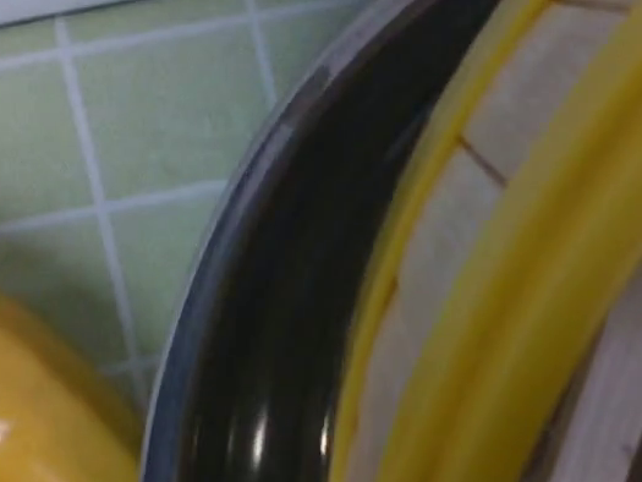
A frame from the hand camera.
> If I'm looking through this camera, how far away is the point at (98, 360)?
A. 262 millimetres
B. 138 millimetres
A
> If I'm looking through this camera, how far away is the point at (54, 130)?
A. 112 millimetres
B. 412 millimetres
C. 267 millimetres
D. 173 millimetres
C
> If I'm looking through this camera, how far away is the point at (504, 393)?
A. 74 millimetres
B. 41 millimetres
A
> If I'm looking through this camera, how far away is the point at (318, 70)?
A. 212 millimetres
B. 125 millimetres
A
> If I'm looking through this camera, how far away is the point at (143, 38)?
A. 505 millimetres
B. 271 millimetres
B
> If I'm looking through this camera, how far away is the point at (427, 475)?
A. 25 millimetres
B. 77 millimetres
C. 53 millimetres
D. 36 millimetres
B
